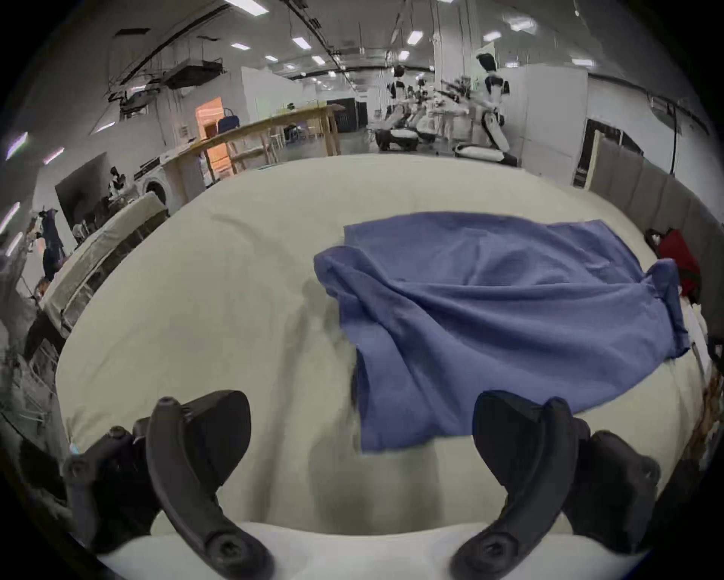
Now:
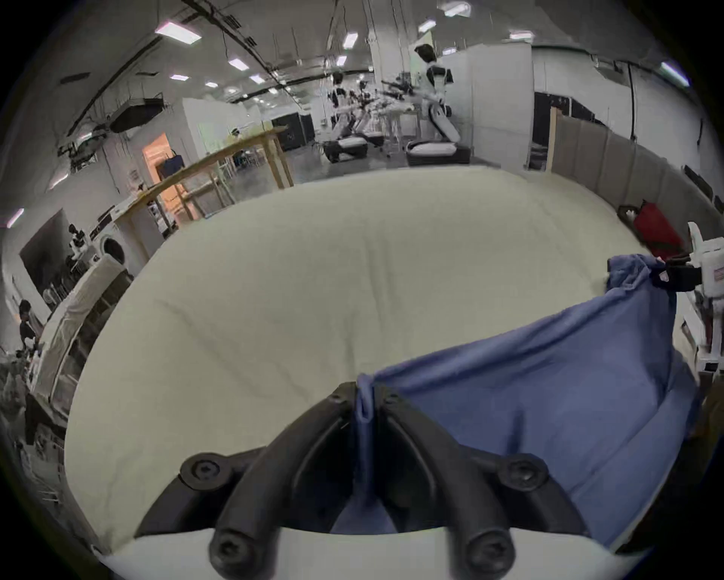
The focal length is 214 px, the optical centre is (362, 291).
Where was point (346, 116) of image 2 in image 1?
[402, 108]
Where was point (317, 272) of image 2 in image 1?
[371, 205]
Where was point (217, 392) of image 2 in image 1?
[259, 273]
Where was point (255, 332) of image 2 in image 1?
[309, 234]
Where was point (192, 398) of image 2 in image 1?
[231, 278]
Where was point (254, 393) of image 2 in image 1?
[300, 272]
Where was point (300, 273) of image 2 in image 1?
[355, 204]
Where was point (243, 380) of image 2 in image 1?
[290, 264]
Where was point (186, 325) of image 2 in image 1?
[237, 231]
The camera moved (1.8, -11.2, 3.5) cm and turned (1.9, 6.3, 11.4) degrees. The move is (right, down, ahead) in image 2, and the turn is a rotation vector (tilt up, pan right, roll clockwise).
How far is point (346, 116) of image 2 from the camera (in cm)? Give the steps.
Match in image 1: (402, 108)
Lens distortion: too large to triangulate
Estimated depth ≈ 257.0 cm
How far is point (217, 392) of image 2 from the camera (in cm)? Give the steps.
Match in image 1: (259, 273)
Lens distortion: too large to triangulate
Estimated depth ≈ 20.7 cm
